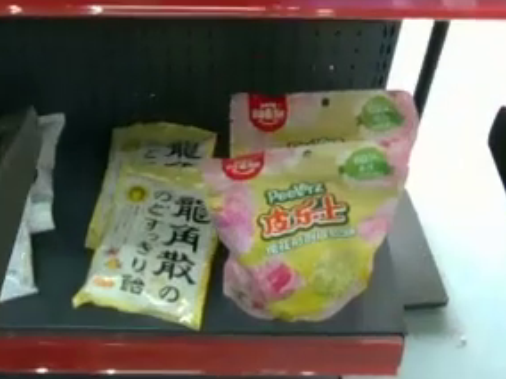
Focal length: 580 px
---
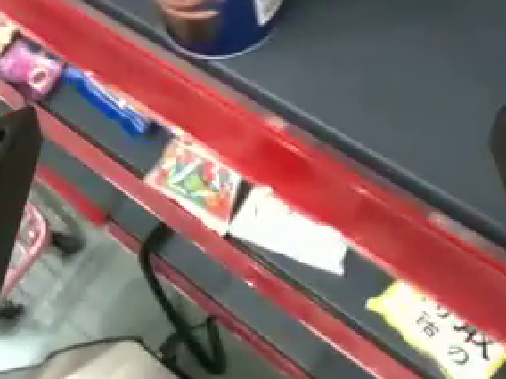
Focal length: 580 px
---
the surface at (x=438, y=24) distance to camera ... 282 mm
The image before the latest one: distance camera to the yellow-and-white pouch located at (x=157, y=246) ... 633 mm
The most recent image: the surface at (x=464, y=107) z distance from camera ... 262 mm
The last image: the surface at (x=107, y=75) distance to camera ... 326 mm
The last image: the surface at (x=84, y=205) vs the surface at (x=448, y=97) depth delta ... 936 mm
